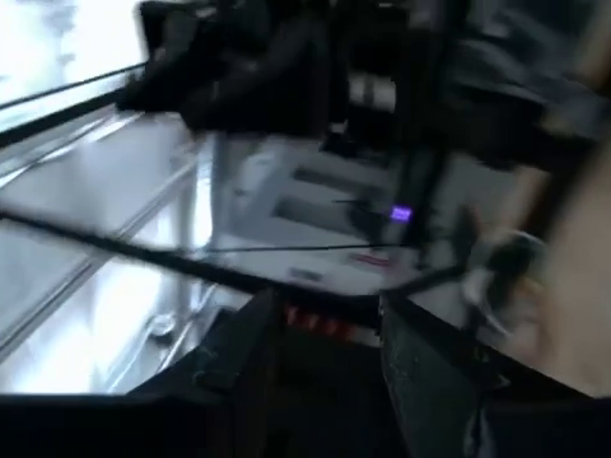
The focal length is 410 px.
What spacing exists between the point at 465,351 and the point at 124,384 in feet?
16.031

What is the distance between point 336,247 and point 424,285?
18.113ft

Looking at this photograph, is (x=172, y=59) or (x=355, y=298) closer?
(x=172, y=59)

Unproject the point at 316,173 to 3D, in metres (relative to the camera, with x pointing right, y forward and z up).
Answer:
(0.157, 6.315, 0.839)

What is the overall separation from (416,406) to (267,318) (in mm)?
35

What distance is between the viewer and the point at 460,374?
6.7cm

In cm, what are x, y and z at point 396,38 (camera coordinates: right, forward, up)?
(4.6, 21.1, 9.6)

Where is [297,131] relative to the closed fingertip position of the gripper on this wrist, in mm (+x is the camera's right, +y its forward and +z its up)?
(-11, 110, 71)

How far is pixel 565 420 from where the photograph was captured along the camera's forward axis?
0.045 m

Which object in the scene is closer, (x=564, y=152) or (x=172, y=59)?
(x=172, y=59)

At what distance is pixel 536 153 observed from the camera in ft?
1.889

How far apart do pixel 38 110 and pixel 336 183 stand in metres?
4.892

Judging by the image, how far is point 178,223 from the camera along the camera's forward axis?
502.1cm

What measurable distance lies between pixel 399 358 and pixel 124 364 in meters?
4.712

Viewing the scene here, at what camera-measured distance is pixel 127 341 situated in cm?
424.4

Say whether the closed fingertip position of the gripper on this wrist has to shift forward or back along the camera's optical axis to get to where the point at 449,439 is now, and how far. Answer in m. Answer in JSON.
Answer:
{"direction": "back", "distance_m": 0.038}

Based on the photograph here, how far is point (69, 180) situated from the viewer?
124.64 inches

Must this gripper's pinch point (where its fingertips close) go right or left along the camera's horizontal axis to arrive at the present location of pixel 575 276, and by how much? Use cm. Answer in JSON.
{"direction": "right", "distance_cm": 33.8}

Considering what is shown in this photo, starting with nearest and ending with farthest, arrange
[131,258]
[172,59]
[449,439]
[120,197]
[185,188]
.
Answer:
1. [449,439]
2. [172,59]
3. [131,258]
4. [120,197]
5. [185,188]

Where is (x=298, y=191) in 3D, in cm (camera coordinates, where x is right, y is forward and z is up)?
(-11.3, 628.5, 56.6)

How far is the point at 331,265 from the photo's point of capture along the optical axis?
6279mm

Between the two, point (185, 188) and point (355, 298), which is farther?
point (185, 188)

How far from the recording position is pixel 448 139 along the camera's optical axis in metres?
0.586

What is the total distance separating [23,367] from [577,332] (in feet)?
11.090

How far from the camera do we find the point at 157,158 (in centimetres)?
453.0

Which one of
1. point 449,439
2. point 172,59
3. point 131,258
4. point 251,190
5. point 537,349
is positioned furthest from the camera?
point 251,190

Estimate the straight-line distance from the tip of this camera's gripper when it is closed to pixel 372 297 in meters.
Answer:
0.688
